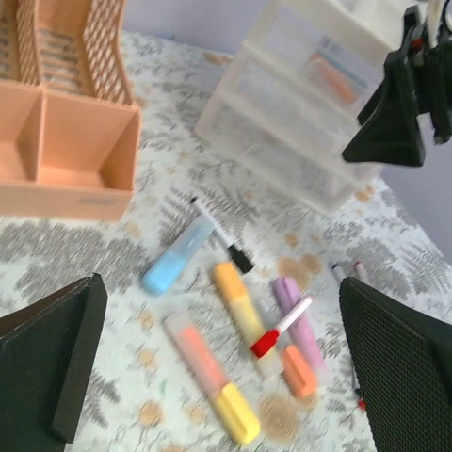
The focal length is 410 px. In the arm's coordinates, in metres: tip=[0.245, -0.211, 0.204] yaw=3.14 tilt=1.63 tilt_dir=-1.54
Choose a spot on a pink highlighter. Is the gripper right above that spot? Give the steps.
Pink highlighter: pixel (283, 284)
Going straight down, the gripper lands at: (87, 432)
Offset right in the image ≈ 0.167 m
Offset up in the image ≈ 0.170 m
Image right, in the arm's axes = (cos(yaw), sin(yaw)) = (cos(3.14), sin(3.14)) = (-1.000, 0.002)
Image up, in the arm's axes = (-sin(yaw), cos(yaw)) = (-0.002, -1.000)
Move = offset right × image right + offset up × image up = 0.167 × (-1.000, 0.002) + 0.170 × (-0.002, -1.000) = (-0.167, -0.170) m
New position = tip + move = (0.245, -0.211) + (-0.167, -0.170) = (0.078, -0.381) m
Distance to move = √((-0.167)² + (-0.170)²) = 0.238 m
Lined up (within 0.02 m)? 0.238 ≥ 0.02, so no
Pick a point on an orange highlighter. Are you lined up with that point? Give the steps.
Orange highlighter: pixel (231, 405)
Going straight down, the gripper lands at: (87, 432)
Offset right in the image ≈ 0.101 m
Offset up in the image ≈ 0.031 m
Image right, in the arm's axes = (cos(yaw), sin(yaw)) = (cos(3.14), sin(3.14)) = (-1.000, 0.002)
Image up, in the arm's axes = (-sin(yaw), cos(yaw)) = (-0.002, -1.000)
Move = offset right × image right + offset up × image up = 0.101 × (-1.000, 0.002) + 0.031 × (-0.002, -1.000) = (-0.101, -0.031) m
New position = tip + move = (0.245, -0.211) + (-0.101, -0.031) = (0.144, -0.242) m
Distance to move = √((-0.101)² + (-0.031)²) = 0.106 m
Lined up (within 0.02 m)? 0.106 ≥ 0.02, so no
